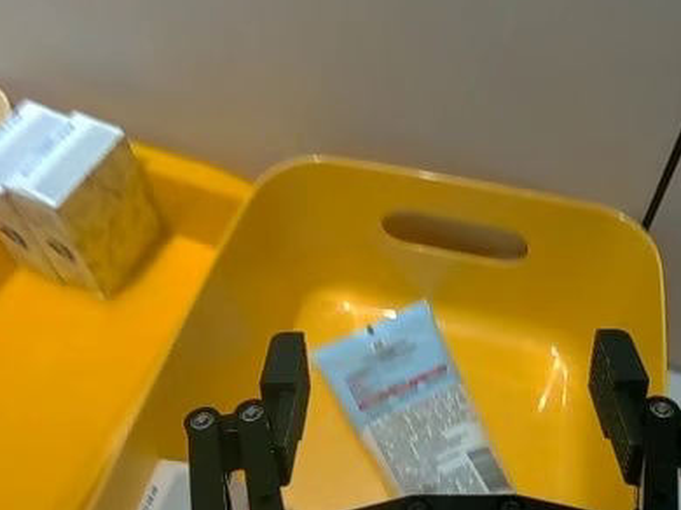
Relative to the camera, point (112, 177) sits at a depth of 40.4cm.
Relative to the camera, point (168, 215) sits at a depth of 46.2cm.
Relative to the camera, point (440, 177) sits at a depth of 34.2cm.
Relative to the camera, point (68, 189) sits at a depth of 37.8cm.
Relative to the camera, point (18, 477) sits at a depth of 39.8cm.
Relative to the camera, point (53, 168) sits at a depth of 38.5cm.
